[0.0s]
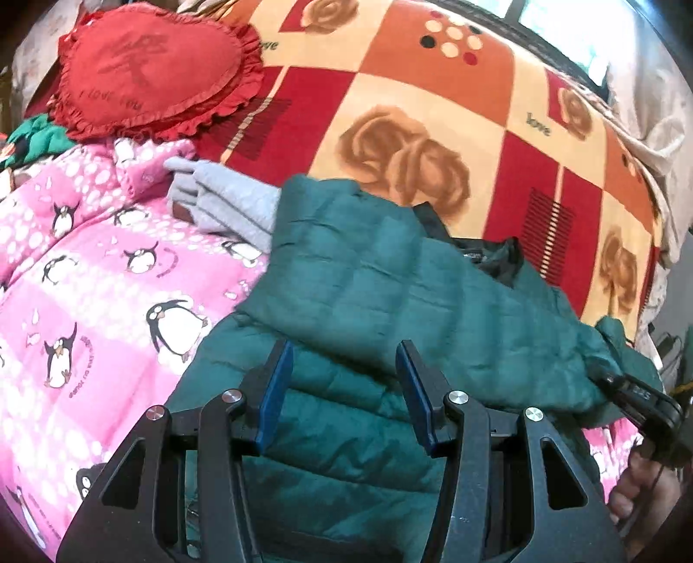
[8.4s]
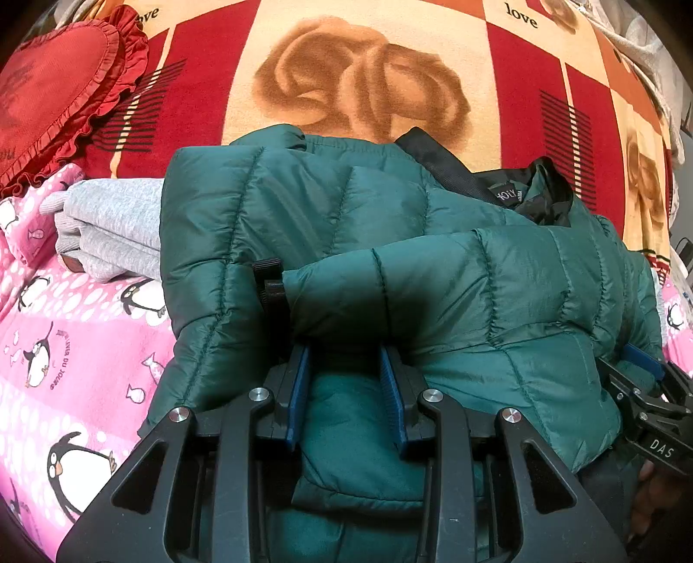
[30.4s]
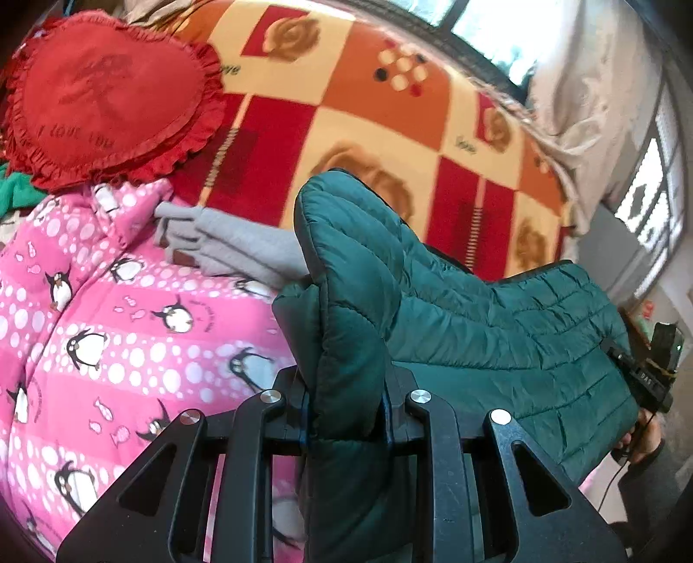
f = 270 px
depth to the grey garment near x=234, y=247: 0.33 m
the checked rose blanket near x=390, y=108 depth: 0.43 m
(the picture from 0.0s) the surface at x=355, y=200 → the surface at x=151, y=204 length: 0.30 m
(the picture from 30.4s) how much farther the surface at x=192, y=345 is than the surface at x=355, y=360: 0.15 m
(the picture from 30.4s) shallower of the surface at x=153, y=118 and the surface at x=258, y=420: The surface at x=258, y=420
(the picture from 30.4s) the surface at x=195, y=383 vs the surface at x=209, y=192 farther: The surface at x=209, y=192
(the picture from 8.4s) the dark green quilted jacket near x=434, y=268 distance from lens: 0.10 m
